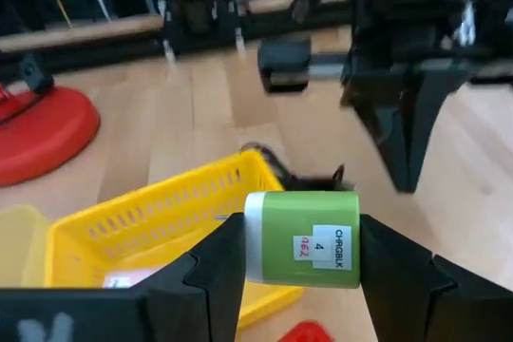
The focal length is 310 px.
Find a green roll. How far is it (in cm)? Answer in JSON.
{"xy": [302, 222], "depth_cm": 9.4}
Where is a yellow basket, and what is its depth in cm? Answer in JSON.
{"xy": [133, 233], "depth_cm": 22.9}
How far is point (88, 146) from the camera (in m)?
0.340
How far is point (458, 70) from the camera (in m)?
0.187
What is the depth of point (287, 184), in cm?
27.3
